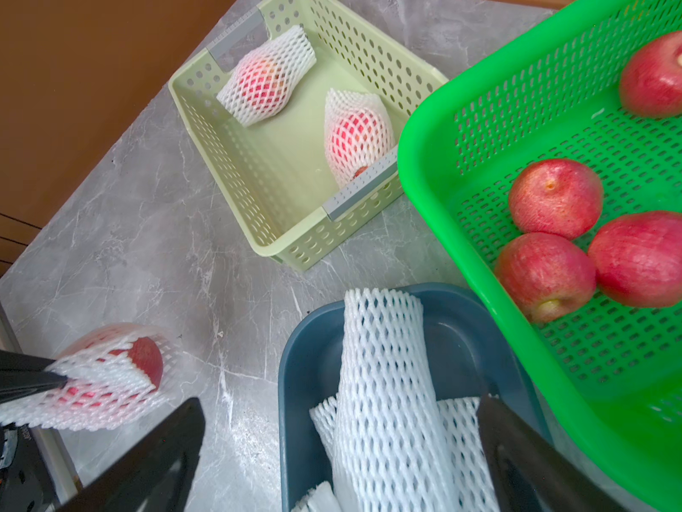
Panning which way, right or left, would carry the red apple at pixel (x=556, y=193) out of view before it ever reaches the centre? left
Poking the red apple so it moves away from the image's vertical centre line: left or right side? left
